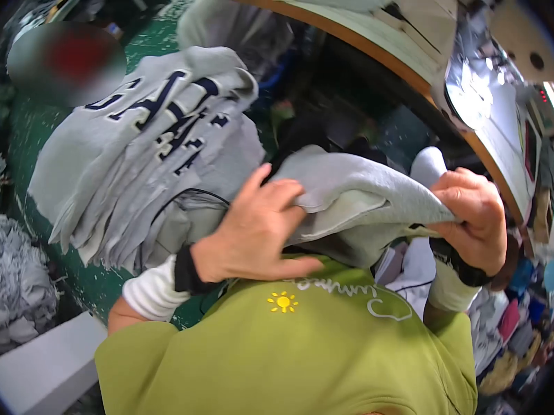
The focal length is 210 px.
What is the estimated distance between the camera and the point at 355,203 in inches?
7.01

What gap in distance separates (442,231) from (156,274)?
297 mm

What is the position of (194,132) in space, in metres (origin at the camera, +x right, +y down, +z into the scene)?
(-0.130, -0.119, 0.305)

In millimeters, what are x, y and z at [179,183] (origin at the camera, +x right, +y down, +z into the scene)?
(-185, -46, 375)

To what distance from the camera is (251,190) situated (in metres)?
0.24

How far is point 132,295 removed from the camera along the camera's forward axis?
0.21 metres

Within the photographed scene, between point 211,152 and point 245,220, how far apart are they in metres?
0.25

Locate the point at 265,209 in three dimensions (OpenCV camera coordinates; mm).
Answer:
(-12, 2, 222)

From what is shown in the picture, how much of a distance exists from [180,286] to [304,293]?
0.13m

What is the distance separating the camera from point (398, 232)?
169 mm

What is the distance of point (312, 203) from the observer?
0.23m

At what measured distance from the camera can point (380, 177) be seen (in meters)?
0.16

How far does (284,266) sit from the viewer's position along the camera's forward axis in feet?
0.69

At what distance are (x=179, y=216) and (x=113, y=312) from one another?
24.4 cm

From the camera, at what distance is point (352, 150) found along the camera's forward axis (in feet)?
3.02

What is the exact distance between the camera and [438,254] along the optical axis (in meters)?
0.20
